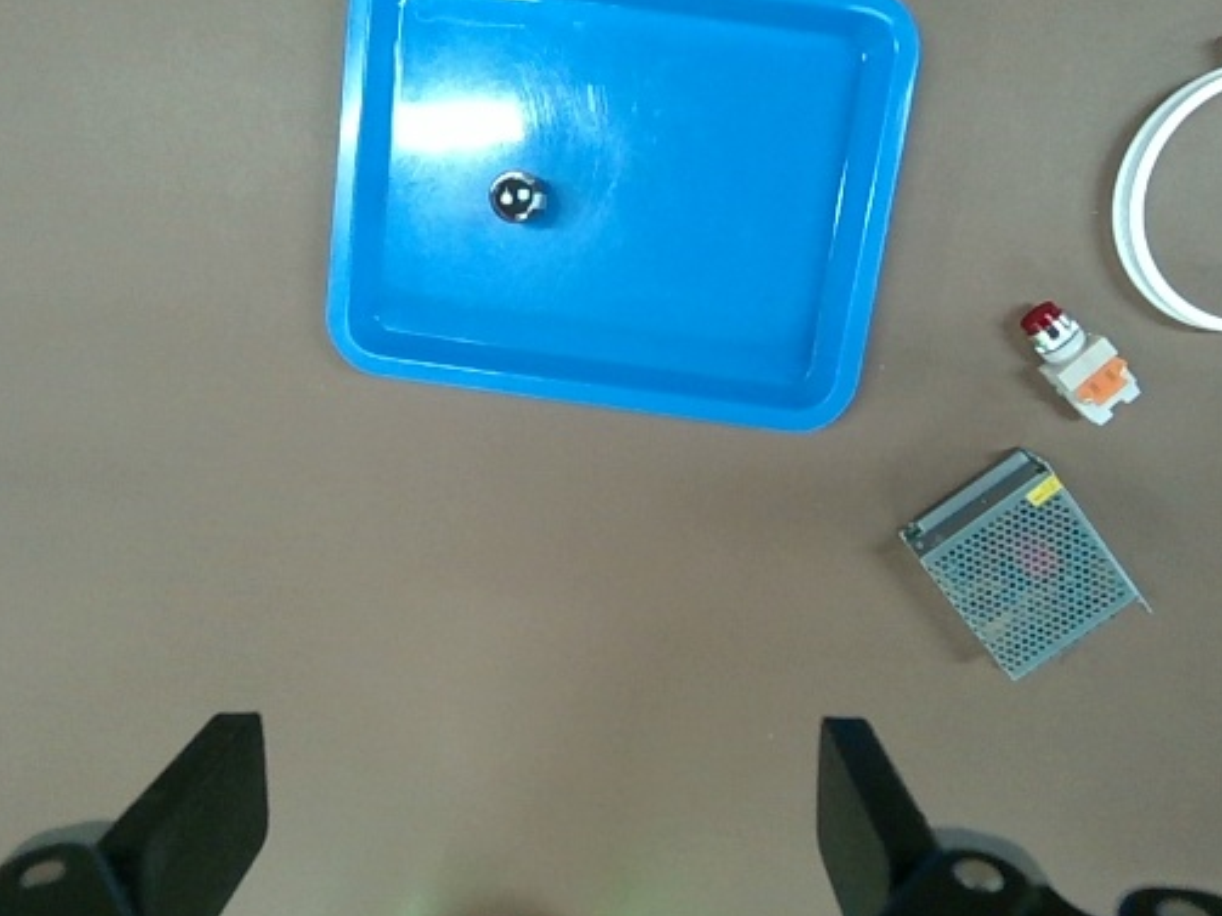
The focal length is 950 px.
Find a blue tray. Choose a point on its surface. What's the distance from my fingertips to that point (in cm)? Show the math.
Where the fingertips would meet: at (541, 769), depth ≈ 16.4 cm
Blue tray: at (703, 117), depth ≈ 58.0 cm
Forward = object depth - fingertip depth = 58.0 - 16.4 = 41.6 cm
Right of the fingertips ≈ 7.4 cm
Down from the fingertips ≈ -24.5 cm
Straight-line distance = √(forward² + right² + down²) = √(41.6² + 7.4² + (-24.5)²) = 48.8 cm
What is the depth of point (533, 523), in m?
0.638
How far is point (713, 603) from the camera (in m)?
0.648
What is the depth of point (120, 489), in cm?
64.0
